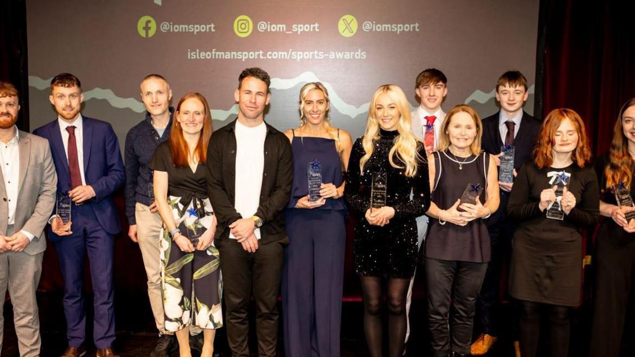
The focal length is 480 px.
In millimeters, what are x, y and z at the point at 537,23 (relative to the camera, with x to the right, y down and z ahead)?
(2045, -1442, 4395)

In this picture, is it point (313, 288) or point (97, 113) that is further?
point (97, 113)

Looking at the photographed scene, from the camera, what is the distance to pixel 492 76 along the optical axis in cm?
444

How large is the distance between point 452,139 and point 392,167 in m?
0.41

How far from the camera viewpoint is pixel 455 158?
289cm

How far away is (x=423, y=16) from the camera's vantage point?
443cm

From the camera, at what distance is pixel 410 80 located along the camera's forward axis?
178 inches

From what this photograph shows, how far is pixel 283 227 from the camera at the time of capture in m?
2.95

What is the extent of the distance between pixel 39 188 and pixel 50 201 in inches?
4.2

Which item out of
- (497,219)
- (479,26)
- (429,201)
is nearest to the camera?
(429,201)

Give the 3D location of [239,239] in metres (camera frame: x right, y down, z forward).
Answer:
(-0.46, 0.36, 2.82)

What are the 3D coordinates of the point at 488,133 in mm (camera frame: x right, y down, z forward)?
(1274, -334, 3557)

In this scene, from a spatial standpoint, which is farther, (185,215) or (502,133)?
(502,133)

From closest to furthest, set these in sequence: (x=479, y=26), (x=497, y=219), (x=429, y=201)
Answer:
(x=429, y=201) → (x=497, y=219) → (x=479, y=26)

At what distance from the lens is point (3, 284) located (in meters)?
3.00

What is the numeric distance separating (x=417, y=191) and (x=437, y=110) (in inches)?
38.1

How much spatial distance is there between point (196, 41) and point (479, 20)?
2693mm

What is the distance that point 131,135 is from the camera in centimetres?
340

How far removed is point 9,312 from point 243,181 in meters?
2.91

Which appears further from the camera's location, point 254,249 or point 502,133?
point 502,133

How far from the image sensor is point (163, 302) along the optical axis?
3.02 meters

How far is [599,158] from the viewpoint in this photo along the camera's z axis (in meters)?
2.96

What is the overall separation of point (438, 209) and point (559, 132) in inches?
31.9
